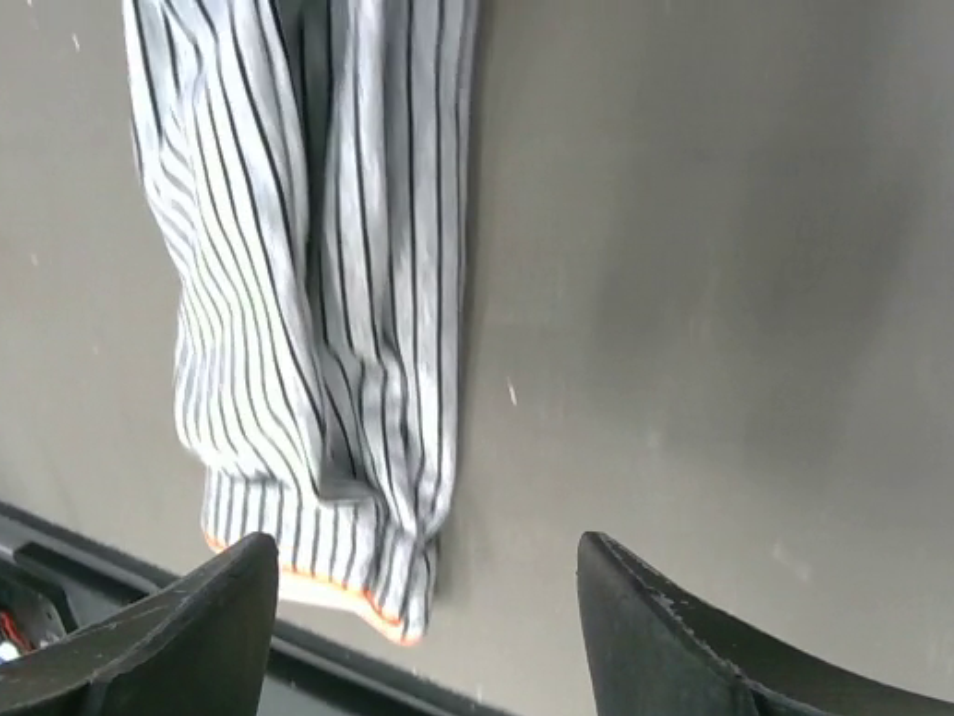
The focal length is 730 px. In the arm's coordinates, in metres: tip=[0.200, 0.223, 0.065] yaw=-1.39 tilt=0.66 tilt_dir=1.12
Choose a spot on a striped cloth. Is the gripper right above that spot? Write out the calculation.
Striped cloth: pixel (303, 124)
Where the gripper would land: (541, 441)
Gap right in the picture ≈ -0.046 m
Gap up in the picture ≈ 0.077 m
Picture right, in the arm's axes = (cos(yaw), sin(yaw)) = (cos(-1.39), sin(-1.39)) = (0.180, -0.984)
Picture up, in the arm's axes = (-sin(yaw), cos(yaw)) = (0.984, 0.180)
Move = gap right * picture right + gap up * picture up = -0.046 * (0.180, -0.984) + 0.077 * (0.984, 0.180) = (0.067, 0.059) m
Goal = tip + move = (0.200, 0.223) + (0.067, 0.059) = (0.267, 0.282) m
Length of the move = sqrt(0.067^2 + 0.059^2) = 0.089 m
Lined up (within 0.02 m)? 0.089 >= 0.02, so no
